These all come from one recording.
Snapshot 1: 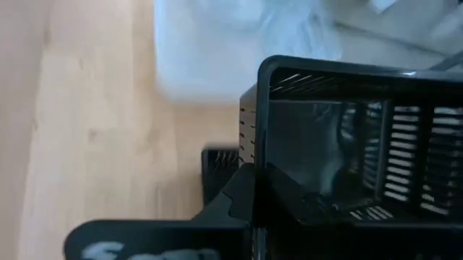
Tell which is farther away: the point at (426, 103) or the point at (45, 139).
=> The point at (45, 139).
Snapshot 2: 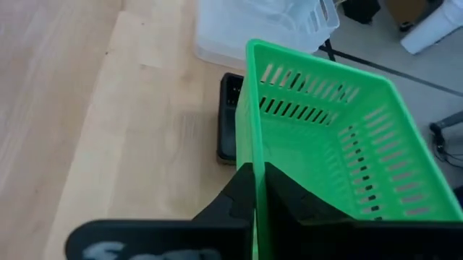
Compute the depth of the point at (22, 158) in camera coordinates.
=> 232 mm.
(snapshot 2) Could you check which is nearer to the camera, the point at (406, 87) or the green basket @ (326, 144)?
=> The green basket @ (326, 144).
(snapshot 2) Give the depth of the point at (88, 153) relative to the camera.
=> 255 mm.
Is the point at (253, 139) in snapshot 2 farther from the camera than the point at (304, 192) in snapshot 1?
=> Yes.
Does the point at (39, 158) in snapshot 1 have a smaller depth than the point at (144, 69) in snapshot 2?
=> Yes.
